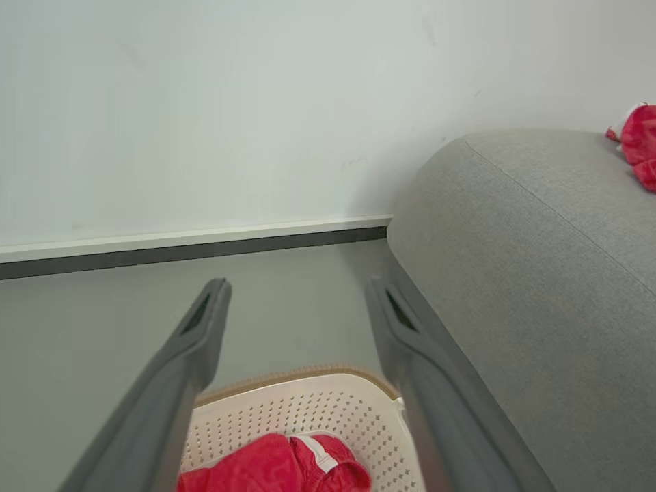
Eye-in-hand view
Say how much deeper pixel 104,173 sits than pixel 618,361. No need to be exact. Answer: Looks like 14 cm.
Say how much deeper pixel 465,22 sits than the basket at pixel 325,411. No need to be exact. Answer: Looks like 12 cm.
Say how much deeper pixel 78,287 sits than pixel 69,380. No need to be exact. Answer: Looks like 11 cm.
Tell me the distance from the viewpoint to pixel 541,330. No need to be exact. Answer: Estimated at 40 cm.
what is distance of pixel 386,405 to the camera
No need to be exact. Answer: The camera is 39 cm from pixel 386,405.
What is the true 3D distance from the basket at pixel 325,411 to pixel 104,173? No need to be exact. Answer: It comes to 48 cm.
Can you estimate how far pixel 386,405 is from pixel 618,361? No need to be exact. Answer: Somewhere around 23 cm.
